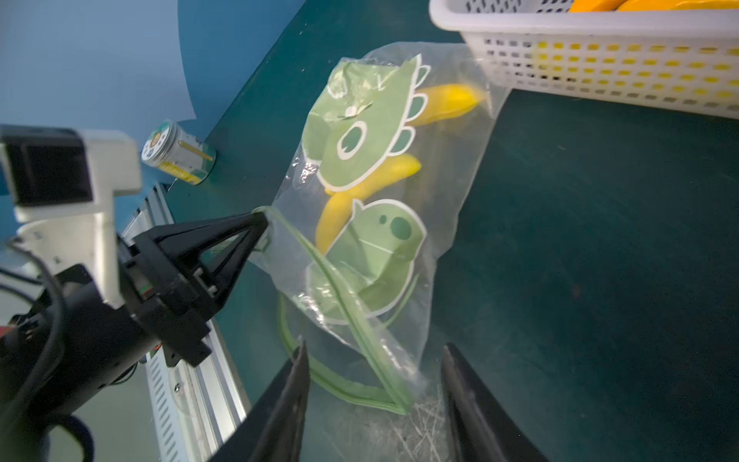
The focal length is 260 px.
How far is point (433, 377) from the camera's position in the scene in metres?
0.222

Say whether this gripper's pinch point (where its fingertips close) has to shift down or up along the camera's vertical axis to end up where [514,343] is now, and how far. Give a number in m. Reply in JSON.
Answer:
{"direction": "down", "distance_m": 0.039}

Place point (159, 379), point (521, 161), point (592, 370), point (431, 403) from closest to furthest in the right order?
point (592, 370) < point (431, 403) < point (521, 161) < point (159, 379)

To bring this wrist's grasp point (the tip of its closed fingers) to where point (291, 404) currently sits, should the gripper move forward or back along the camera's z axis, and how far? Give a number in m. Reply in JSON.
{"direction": "back", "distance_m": 0.019}

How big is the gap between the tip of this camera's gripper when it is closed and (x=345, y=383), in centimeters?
18.8

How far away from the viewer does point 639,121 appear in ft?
0.722

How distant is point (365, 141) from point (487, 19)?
133 millimetres

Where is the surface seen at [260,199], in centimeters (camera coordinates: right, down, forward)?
(-17.4, -3.4, 41.9)

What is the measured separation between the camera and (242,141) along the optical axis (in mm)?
512

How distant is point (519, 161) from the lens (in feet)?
0.830

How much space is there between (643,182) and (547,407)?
178 millimetres

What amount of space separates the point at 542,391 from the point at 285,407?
0.657ft

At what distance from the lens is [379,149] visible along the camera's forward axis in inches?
9.66

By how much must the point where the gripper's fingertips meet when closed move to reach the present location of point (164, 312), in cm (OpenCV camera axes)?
(-11.6, -0.3, 5.1)

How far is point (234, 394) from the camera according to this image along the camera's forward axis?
12.17 inches

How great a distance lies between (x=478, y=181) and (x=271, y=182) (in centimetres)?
31.3

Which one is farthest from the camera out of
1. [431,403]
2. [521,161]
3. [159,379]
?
[159,379]

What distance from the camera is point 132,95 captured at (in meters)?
0.518

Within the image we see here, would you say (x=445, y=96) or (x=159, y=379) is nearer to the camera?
(x=445, y=96)

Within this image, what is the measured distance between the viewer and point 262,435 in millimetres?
61

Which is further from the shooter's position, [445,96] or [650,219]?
[445,96]

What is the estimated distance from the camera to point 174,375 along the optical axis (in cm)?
36.5

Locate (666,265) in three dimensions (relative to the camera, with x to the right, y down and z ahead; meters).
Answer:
(0.210, 0.029, 0.182)

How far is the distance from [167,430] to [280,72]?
1.924 ft

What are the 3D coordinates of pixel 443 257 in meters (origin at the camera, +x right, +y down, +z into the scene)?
(0.074, 0.032, 0.254)

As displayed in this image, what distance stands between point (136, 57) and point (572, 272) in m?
0.753
